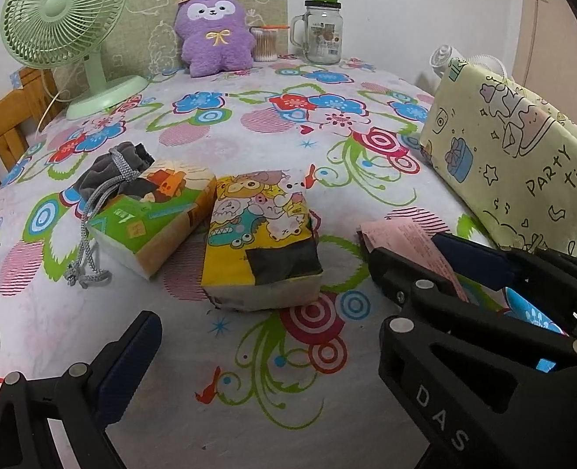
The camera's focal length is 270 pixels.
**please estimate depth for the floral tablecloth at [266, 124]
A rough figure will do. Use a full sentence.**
From the viewpoint of this photo, the floral tablecloth at [266, 124] is 0.26 meters away.

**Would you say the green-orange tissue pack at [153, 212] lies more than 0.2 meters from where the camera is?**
no

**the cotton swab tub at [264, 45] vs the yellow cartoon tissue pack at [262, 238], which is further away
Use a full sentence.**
Between the yellow cartoon tissue pack at [262, 238] and the cotton swab tub at [264, 45], the one that lies farther from the camera is the cotton swab tub.

